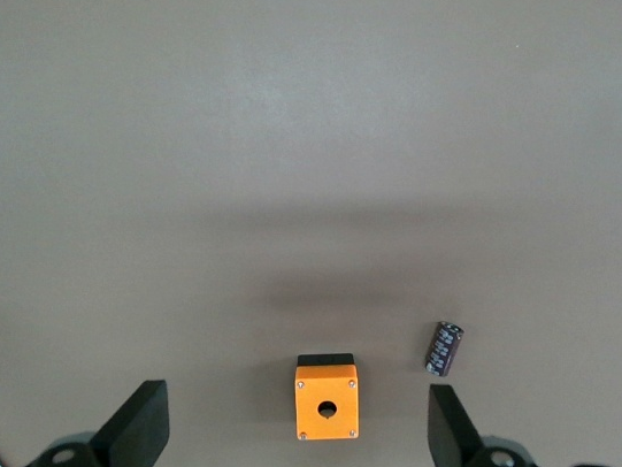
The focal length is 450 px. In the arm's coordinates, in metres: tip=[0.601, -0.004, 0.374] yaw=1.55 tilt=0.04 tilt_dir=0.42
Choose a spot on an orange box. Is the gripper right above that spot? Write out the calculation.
Orange box: at (327, 398)
Spot straight below the gripper: (313, 234)
Gap right in the image ~ 0.013 m
Gap up in the image ~ -0.183 m
Image right, in the arm's axes = (cos(yaw), sin(yaw)) = (cos(1.55), sin(1.55)) = (0.021, 1.000)
Image up, in the arm's axes = (-sin(yaw), cos(yaw)) = (-1.000, 0.021)
Move = gap right * image right + gap up * image up = 0.013 * (0.021, 1.000) + (-0.183) * (-1.000, 0.021) = (0.183, 0.009) m
New position = tip + move = (0.601, -0.004) + (0.183, 0.009) = (0.784, 0.005) m
Length of the move = sqrt(0.183**2 + 0.009**2) = 0.183 m
Lined up (within 0.02 m)? 0.183 >= 0.02, so no
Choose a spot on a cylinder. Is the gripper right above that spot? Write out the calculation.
Cylinder: at (444, 347)
Spot straight below the gripper: (313, 234)
Gap right in the image ~ 0.157 m
Gap up in the image ~ -0.139 m
Image right, in the arm's axes = (cos(yaw), sin(yaw)) = (cos(1.55), sin(1.55)) = (0.021, 1.000)
Image up, in the arm's axes = (-sin(yaw), cos(yaw)) = (-1.000, 0.021)
Move = gap right * image right + gap up * image up = 0.157 * (0.021, 1.000) + (-0.139) * (-1.000, 0.021) = (0.142, 0.154) m
New position = tip + move = (0.601, -0.004) + (0.142, 0.154) = (0.743, 0.150) m
Length of the move = sqrt(0.142**2 + 0.154**2) = 0.209 m
Lined up (within 0.02 m)? 0.209 >= 0.02, so no
